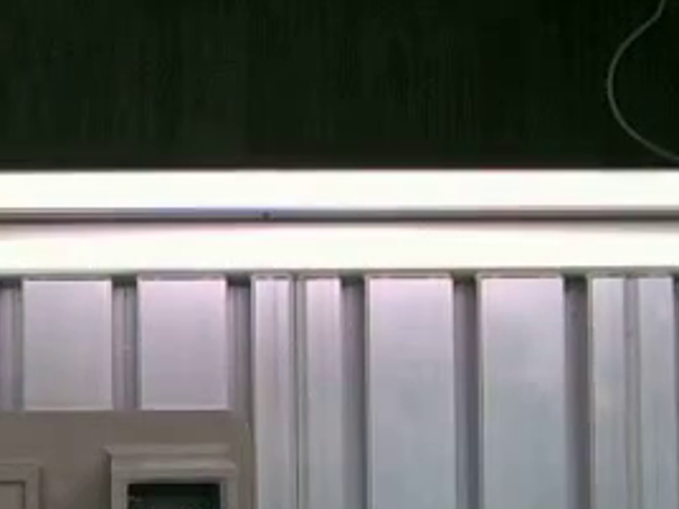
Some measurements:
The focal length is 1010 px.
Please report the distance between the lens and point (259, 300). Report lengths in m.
~0.350m.
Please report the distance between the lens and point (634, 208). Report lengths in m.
~0.379m.
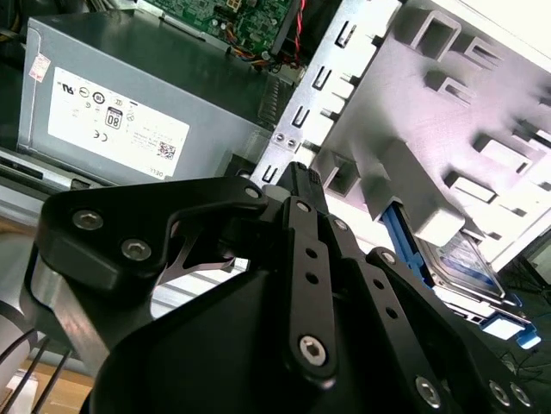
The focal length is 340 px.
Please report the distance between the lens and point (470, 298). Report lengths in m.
~0.269m.
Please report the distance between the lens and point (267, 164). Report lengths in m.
~0.194m.
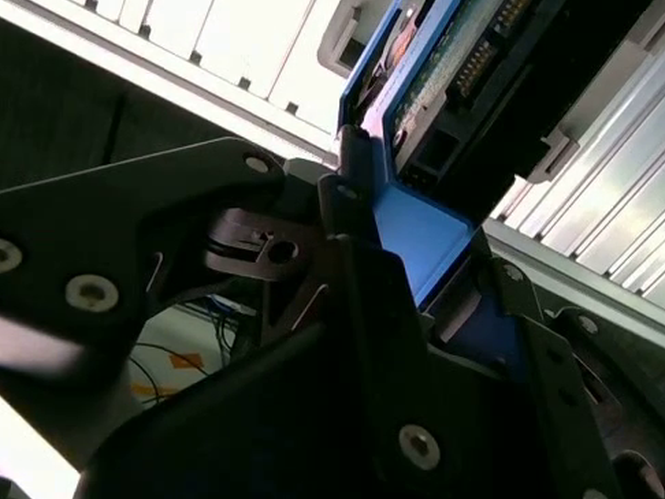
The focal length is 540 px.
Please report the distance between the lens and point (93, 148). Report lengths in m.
~1.345m.
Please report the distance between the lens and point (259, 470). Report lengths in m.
~0.063m.
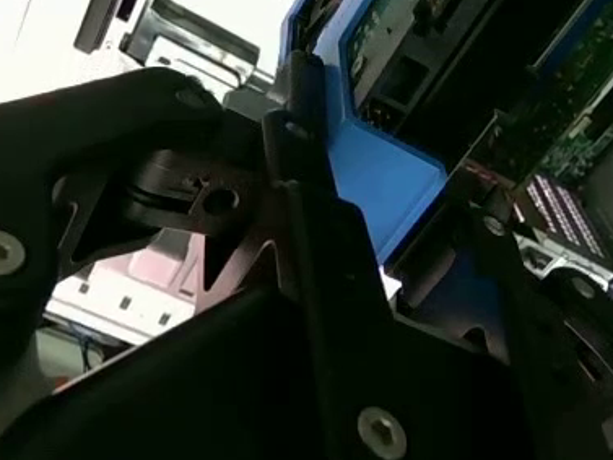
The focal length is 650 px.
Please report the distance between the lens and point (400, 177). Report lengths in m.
~0.132m.
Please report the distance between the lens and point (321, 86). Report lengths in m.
~0.146m.
